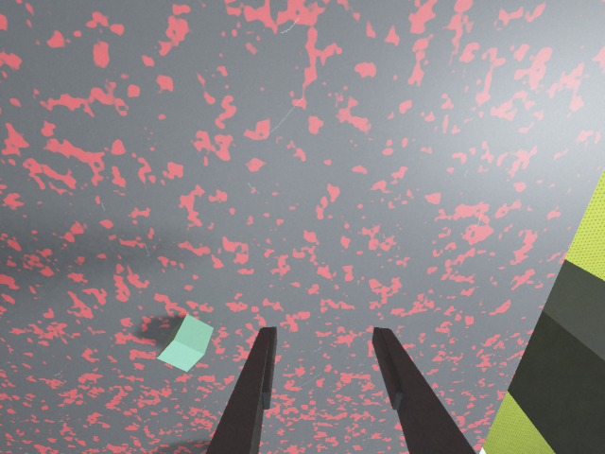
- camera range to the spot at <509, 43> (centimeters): 13.4
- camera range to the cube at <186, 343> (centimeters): 18.7
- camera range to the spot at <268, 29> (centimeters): 12.8
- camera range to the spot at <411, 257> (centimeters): 19.1
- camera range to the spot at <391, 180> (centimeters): 16.4
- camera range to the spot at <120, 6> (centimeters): 12.1
